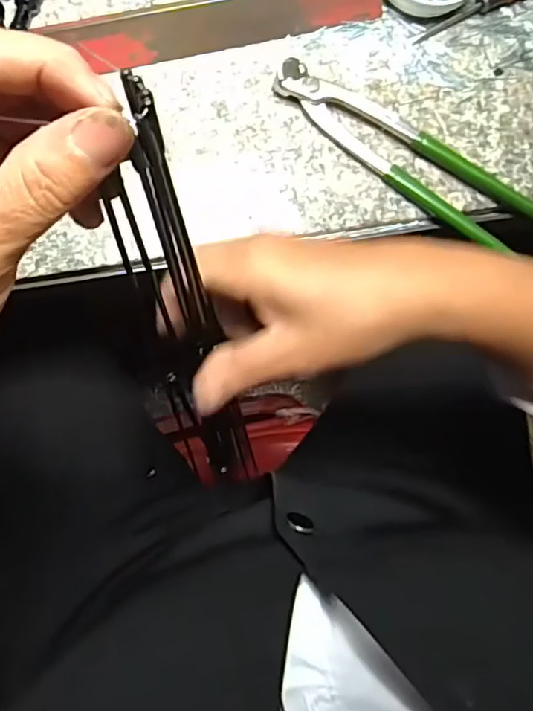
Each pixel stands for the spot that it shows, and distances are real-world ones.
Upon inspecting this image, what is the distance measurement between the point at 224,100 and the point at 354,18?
0.125 metres

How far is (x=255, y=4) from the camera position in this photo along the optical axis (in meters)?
0.383

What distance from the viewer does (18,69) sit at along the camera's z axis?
0.425ft

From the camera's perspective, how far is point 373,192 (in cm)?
39.9

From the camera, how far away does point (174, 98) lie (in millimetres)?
386

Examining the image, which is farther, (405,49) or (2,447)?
(2,447)

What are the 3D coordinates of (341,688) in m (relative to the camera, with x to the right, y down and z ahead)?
(0.025, 0.119, 0.279)

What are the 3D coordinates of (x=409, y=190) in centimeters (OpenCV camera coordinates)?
(9.4, -11.4, 39.2)

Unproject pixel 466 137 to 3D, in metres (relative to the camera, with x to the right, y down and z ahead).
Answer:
(0.140, -0.159, 0.415)

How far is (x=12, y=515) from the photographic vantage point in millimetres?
498

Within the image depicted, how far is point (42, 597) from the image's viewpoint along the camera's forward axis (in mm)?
475

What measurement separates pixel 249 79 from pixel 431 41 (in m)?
0.145

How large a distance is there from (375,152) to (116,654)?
12.52 inches

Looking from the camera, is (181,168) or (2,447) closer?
(181,168)

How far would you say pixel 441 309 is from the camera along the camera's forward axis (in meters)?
0.286

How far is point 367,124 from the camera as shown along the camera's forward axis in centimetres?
40.2

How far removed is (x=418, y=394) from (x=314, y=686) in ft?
0.922

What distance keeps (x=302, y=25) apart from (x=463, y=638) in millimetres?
372

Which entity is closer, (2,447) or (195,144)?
(195,144)

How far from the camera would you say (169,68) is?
0.387 metres

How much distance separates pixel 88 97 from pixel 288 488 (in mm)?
262
